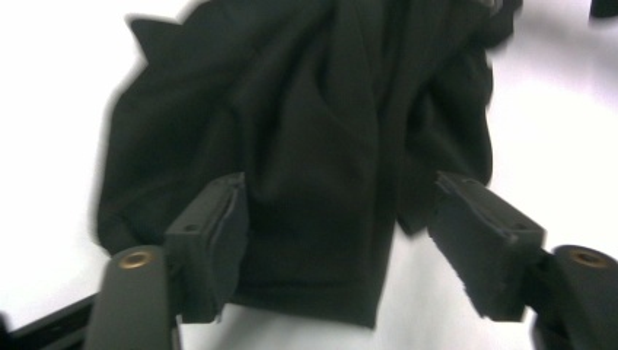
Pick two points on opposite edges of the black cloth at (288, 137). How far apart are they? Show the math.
True size ≈ 18.4 cm
Opposite edges: (113, 108), (490, 171)
Size in the image = sqrt((490 - 113)^2 + (171 - 108)^2) = 382 px
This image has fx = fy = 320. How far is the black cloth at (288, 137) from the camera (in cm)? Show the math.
Distance from the camera = focal length * true size / size in the image = 320 * 18.4 / 382 = 15.4 cm
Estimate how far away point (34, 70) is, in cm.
16.2
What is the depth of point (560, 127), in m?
0.218
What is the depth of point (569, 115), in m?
0.226
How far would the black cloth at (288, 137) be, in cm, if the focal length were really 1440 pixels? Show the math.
Distance from the camera = focal length * true size / size in the image = 1440 * 18.4 / 382 = 69.4 cm
